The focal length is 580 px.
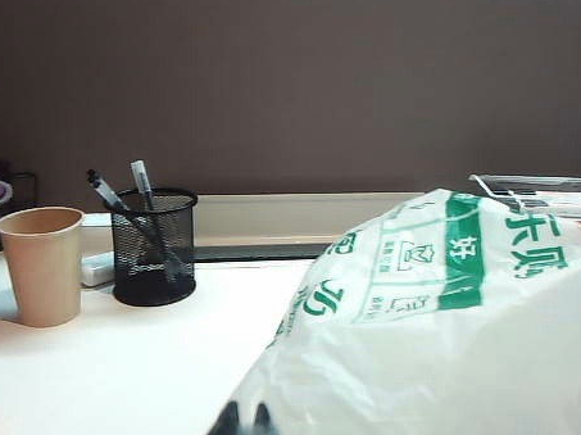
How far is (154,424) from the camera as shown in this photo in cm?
41.7

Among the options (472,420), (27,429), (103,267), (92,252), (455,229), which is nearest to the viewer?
(472,420)

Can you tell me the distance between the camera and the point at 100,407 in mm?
433

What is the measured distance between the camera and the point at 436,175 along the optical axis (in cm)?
81.0

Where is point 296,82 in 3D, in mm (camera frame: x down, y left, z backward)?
(-173, -8, -741)

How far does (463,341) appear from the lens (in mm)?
250

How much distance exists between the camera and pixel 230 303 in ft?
1.933

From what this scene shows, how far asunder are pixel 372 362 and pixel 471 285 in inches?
2.63

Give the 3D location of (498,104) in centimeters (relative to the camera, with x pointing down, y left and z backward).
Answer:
(-15.4, -28.2, -78.2)

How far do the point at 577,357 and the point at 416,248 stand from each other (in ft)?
0.405

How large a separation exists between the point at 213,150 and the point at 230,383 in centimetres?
37.2

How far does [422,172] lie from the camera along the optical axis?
0.806 metres

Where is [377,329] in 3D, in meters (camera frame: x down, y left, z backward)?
(0.053, -0.042, -0.281)

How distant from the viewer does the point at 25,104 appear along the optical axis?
0.714m

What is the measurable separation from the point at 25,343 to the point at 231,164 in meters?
0.347

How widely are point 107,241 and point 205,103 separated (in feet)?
0.690

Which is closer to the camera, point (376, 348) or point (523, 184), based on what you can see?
point (376, 348)

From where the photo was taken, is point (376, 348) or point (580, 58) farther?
point (580, 58)

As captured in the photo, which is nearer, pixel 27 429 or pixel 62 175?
pixel 27 429

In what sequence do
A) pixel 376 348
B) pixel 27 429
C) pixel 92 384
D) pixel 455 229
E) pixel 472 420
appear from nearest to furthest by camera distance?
pixel 472 420 → pixel 376 348 → pixel 455 229 → pixel 27 429 → pixel 92 384

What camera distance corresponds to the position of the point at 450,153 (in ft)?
2.625

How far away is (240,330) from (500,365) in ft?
1.082

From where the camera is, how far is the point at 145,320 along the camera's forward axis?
55.5 centimetres
